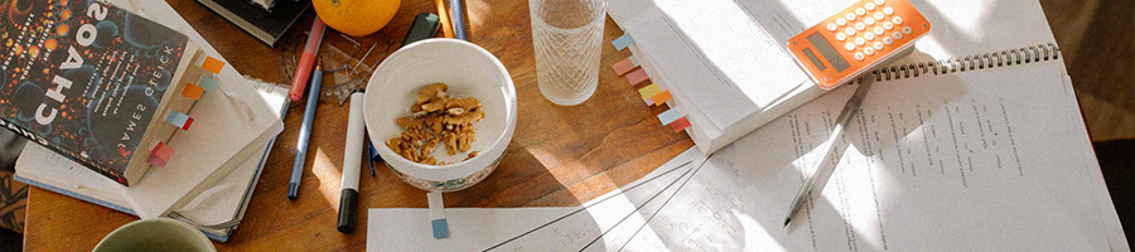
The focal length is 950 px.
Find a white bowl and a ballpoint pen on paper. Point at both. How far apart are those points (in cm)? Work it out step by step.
White bowl: pixel (460, 83), depth ≈ 75.5 cm
Ballpoint pen on paper: pixel (829, 148), depth ≈ 77.5 cm
Offset in the image plane ≈ 30.3 cm
Depth offset = 77.5 - 75.5 = 2.0 cm
Distance = √(offset in the image plane² + depth offset²) = √(30.3² + 2.0²) = 30.4 cm
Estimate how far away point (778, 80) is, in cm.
78.2
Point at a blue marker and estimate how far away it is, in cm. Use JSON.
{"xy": [305, 131], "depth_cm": 77.2}
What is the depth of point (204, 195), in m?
0.74
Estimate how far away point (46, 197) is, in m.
0.76
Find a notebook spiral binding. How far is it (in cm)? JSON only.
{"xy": [970, 63], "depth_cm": 81.1}
